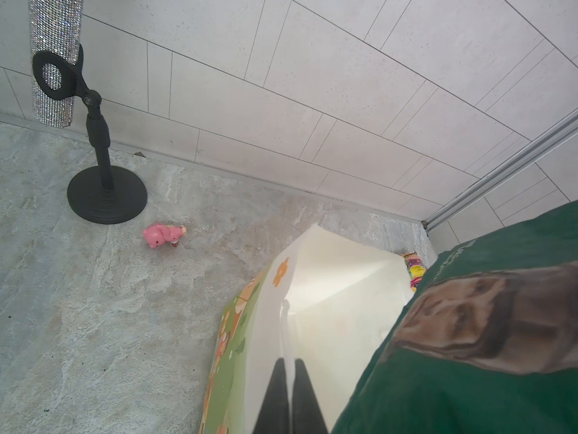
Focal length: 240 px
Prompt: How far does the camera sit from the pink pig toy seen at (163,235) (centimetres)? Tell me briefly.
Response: Looks like 39.6 centimetres.

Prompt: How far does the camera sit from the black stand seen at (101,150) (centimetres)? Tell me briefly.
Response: Looks like 34.6 centimetres.

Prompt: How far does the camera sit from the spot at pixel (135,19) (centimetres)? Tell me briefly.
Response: Looks like 36.8 centimetres.

